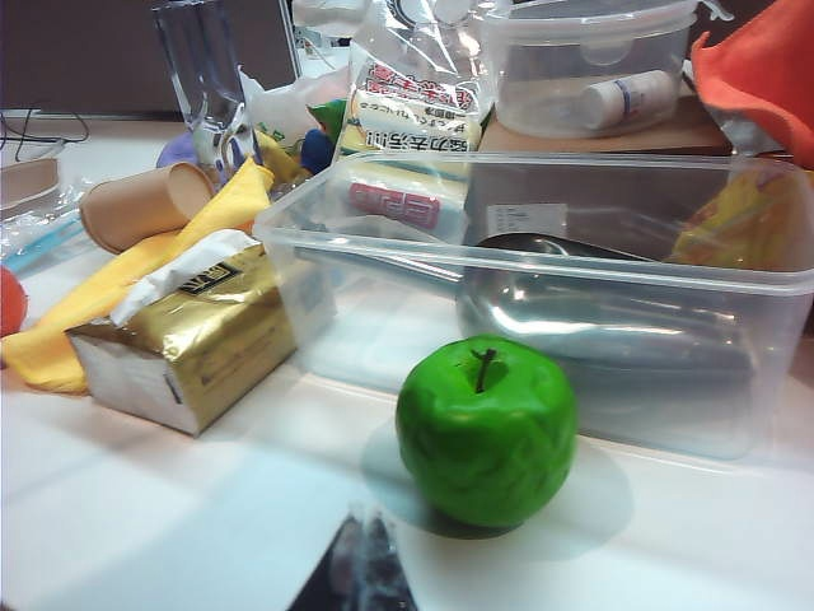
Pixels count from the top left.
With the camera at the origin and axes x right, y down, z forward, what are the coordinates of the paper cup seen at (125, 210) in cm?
(-25.4, -8.3, 50.9)
